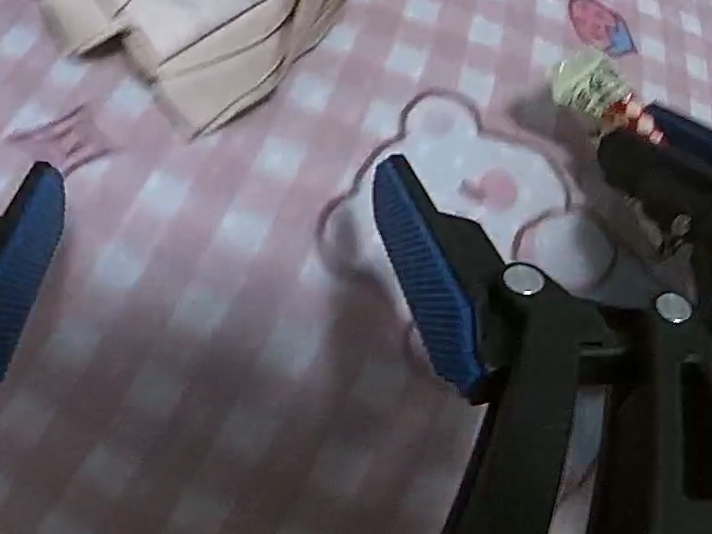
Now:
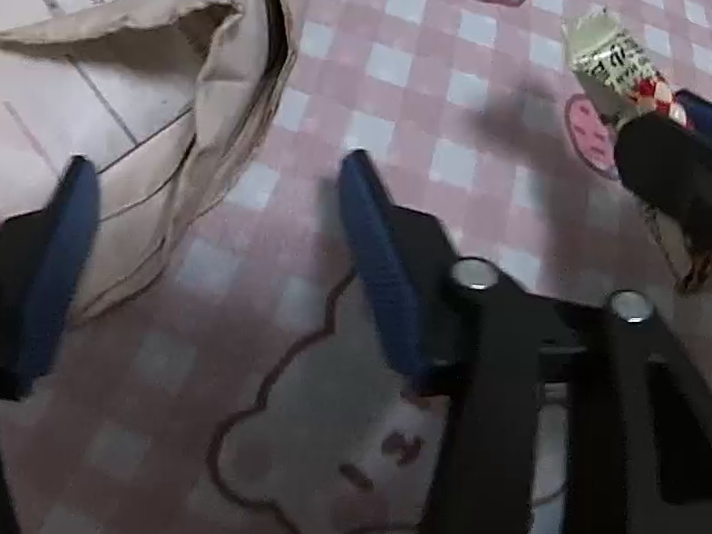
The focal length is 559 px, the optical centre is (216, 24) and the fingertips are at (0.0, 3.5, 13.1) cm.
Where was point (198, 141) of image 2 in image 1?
out of view
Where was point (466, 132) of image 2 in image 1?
[494, 12]
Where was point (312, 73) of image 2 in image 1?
out of view
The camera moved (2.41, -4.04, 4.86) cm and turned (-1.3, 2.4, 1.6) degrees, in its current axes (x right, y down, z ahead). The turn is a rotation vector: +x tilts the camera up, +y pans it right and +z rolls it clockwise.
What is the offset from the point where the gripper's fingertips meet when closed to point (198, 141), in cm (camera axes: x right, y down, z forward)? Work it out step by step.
Same point in image 1: out of view, so can't triangulate
Depth by eye ≈ 11.0 cm
Right of the camera = (x − centre x) × depth ÷ focal length = (198 − 216) × 11.0 ÷ 559 = -0.4 cm
Down from the camera = (y − centre y) × depth ÷ focal length = (141 − 24) × 11.0 ÷ 559 = 2.3 cm
From the fingertips = (right, down, depth) − fingertips = (-0.4, 2.3, 11.0) − (0.0, 3.5, 13.1) = (-0.4, -1.2, -2.1) cm
Between the fingers? maybe
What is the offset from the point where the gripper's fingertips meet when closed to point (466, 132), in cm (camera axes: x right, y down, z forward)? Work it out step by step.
Same point in image 1: (494, 12)
Lens distortion: too large to triangulate
Depth by eye ≈ 13.9 cm
Right of the camera ≈ 6.8 cm
Down from the camera ≈ 2.9 cm
From the fingertips = (right, down, depth) − fingertips = (6.8, 2.9, 13.9) − (0.0, 3.5, 13.1) = (6.8, -0.6, 0.8) cm
Between the fingers? no
